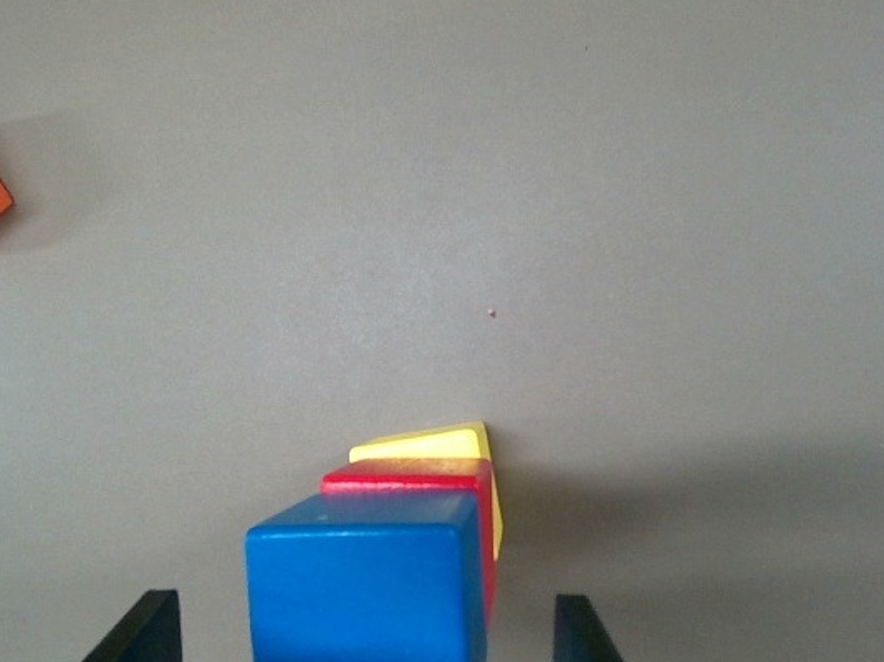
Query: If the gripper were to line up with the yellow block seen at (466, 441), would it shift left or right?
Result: right
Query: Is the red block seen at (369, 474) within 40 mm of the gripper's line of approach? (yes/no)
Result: yes
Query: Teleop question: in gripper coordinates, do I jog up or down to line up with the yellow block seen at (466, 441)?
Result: up
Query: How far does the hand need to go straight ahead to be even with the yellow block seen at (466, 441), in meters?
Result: about 0.102 m
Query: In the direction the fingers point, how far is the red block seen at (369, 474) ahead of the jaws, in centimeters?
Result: about 4.1 cm
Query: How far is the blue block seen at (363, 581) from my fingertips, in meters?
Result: about 0.028 m
